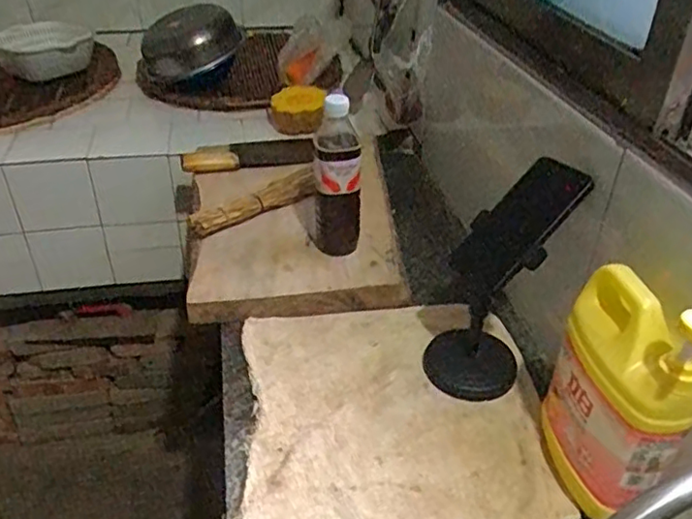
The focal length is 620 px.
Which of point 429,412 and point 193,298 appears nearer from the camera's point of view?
point 429,412

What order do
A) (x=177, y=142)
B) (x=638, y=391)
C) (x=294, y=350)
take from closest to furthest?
1. (x=638, y=391)
2. (x=294, y=350)
3. (x=177, y=142)

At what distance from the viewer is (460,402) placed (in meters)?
0.733

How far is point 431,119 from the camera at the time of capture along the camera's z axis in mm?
1326

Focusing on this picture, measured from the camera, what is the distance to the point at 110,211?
4.160ft

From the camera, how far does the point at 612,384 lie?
1.756ft

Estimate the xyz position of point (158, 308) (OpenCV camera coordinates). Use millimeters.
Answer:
(-444, 116, 1463)

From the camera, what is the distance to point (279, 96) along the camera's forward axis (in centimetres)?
133.5

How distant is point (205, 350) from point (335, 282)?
2.718 feet

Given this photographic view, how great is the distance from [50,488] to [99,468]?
0.422ft

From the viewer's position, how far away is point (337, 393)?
725 mm

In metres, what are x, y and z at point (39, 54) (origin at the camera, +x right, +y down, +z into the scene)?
(-0.688, -0.460, 1.385)

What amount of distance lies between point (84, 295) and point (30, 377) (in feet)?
1.062

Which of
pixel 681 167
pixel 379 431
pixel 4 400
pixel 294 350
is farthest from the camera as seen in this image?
pixel 4 400

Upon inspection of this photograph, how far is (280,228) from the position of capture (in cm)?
96.5

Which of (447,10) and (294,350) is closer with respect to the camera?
(294,350)

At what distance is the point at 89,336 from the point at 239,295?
2.661ft

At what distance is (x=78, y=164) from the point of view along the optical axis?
1199 mm

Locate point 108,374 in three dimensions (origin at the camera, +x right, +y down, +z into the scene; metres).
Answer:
(-0.603, 0.291, 1.564)

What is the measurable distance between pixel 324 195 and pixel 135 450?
3.767 feet

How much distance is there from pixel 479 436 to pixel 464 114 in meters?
0.818

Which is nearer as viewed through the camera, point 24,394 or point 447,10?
point 447,10

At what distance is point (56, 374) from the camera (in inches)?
60.59
